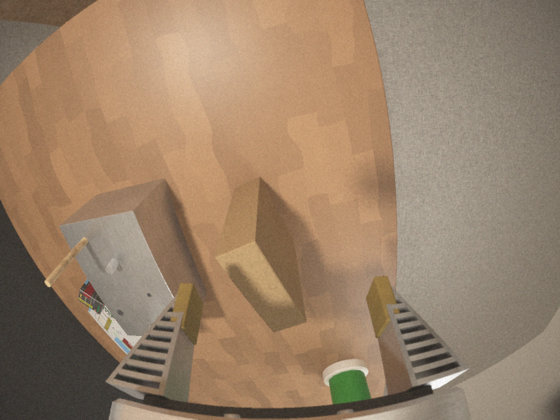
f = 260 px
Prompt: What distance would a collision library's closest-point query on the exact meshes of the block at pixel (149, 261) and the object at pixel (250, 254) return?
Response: roughly 0.071 m

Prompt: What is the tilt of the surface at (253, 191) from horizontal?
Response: roughly 90°

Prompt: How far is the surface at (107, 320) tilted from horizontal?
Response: roughly 21°

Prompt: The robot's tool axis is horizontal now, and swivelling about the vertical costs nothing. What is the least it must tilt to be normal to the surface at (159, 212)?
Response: roughly 0°

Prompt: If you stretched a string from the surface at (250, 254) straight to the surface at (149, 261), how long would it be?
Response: roughly 0.111 m

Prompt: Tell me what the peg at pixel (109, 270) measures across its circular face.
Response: roughly 0.009 m

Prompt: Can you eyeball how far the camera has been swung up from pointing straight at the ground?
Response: roughly 27°

